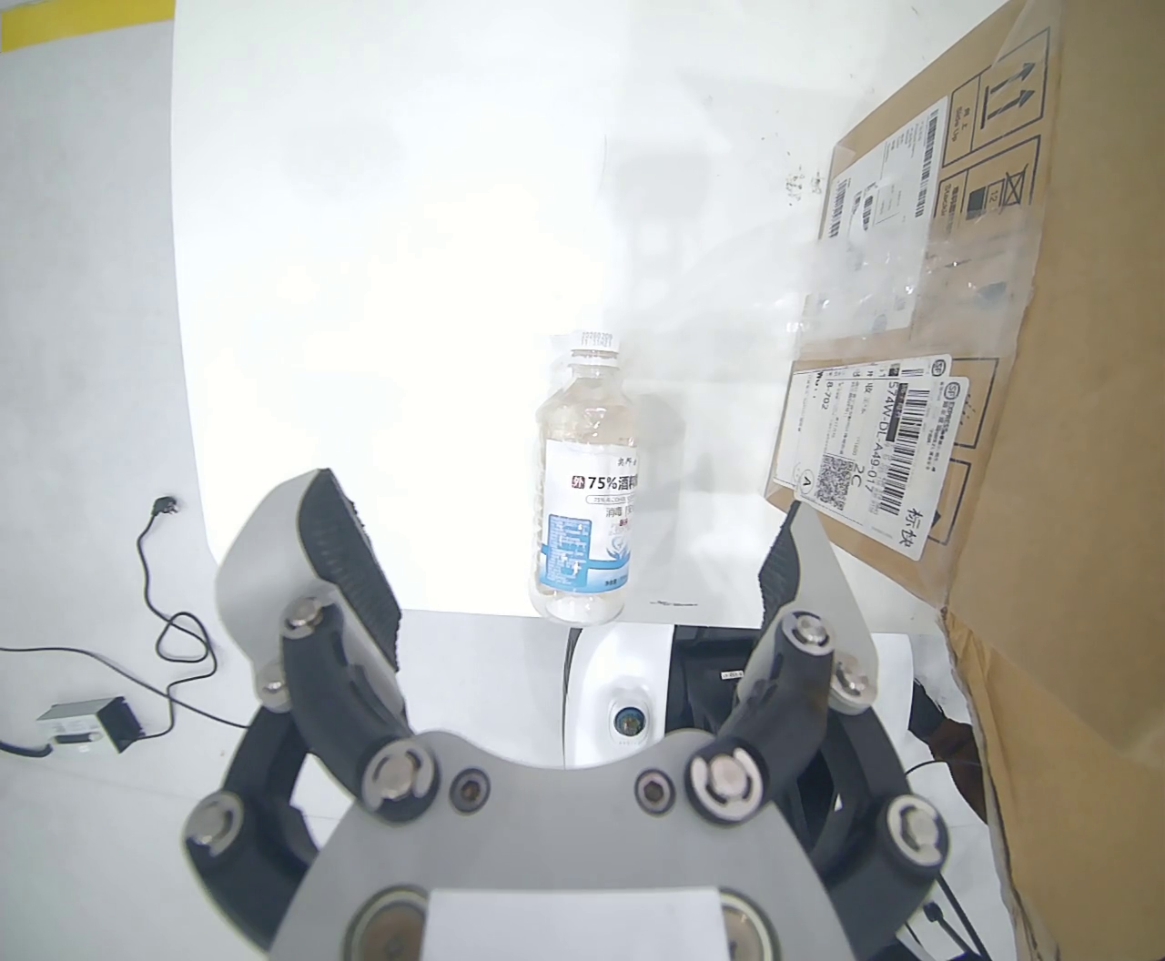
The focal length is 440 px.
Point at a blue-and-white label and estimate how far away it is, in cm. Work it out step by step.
Pixel: (588, 491)
Opposite edges: (582, 593), (593, 445)
Apparent span = √((593 − 582)² + (593 − 445)²) = 148 px
Actual span ≈ 8.8 cm
Distance from the camera = focal length × actual span / apparent span = 440 × 8.8 / 148 = 26.2 cm
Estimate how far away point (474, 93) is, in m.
0.254
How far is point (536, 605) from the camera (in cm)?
27.8
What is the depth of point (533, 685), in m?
1.041
